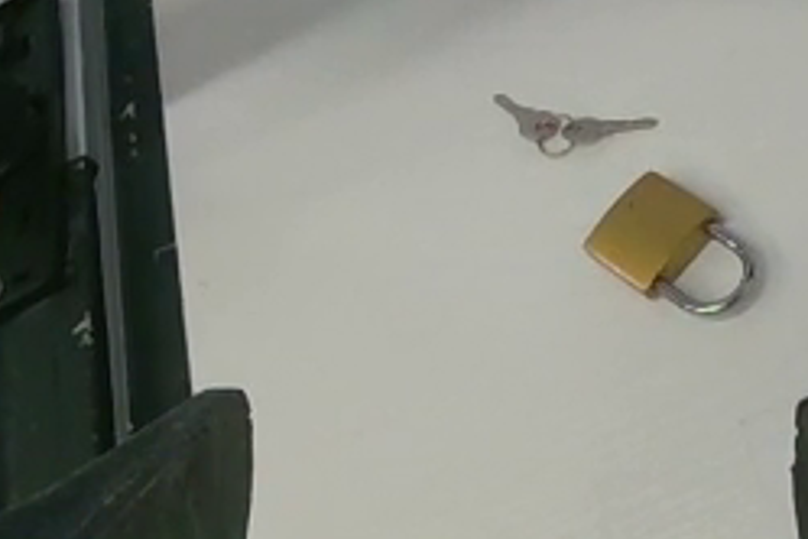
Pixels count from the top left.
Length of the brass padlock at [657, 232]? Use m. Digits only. 0.053
